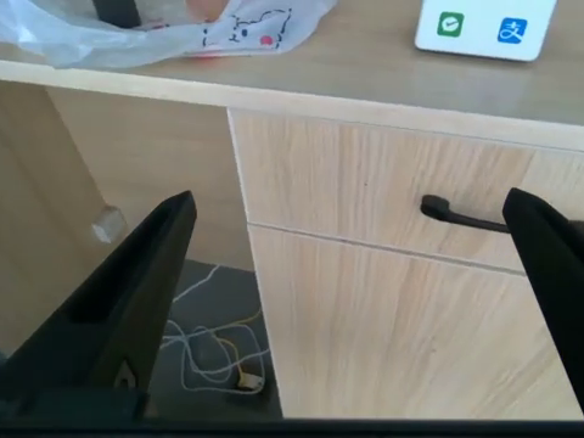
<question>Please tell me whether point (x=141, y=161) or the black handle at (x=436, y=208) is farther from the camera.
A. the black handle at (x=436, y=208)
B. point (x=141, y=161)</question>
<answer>B</answer>
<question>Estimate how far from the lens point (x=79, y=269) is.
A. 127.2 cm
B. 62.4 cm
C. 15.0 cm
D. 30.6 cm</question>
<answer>A</answer>
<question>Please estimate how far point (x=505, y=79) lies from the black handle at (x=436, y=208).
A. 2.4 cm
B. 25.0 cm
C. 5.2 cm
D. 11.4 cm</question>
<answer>D</answer>
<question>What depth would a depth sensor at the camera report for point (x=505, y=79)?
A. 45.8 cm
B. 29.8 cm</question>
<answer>B</answer>
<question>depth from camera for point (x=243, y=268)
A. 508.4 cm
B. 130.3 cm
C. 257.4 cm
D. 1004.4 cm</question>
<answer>B</answer>
